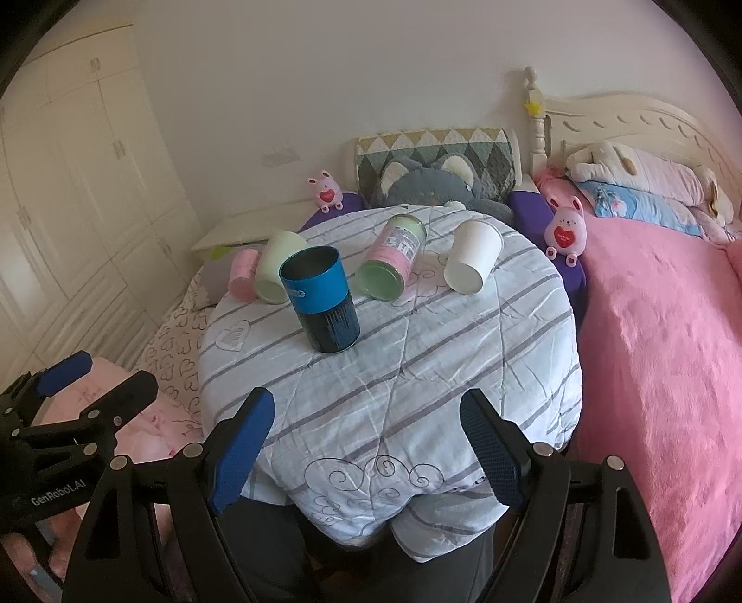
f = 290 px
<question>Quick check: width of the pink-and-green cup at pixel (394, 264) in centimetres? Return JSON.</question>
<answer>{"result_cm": 6.1}</answer>
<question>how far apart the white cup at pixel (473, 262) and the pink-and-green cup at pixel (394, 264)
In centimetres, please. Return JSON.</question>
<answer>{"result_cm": 9.7}</answer>
